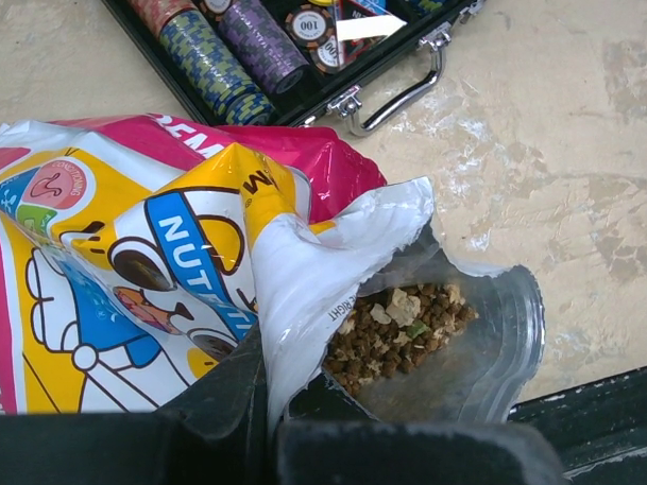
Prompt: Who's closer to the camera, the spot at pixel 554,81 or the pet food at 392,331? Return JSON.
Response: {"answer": "pet food at 392,331"}

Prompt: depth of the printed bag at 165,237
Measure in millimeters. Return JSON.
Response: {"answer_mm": 127}

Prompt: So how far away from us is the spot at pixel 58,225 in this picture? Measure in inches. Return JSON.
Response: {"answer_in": 5.3}

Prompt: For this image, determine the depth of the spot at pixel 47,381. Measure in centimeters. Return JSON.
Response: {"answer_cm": 15.2}

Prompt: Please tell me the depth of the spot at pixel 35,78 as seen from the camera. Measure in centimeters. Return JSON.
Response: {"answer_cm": 35.3}

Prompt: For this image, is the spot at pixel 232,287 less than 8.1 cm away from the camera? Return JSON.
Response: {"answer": false}

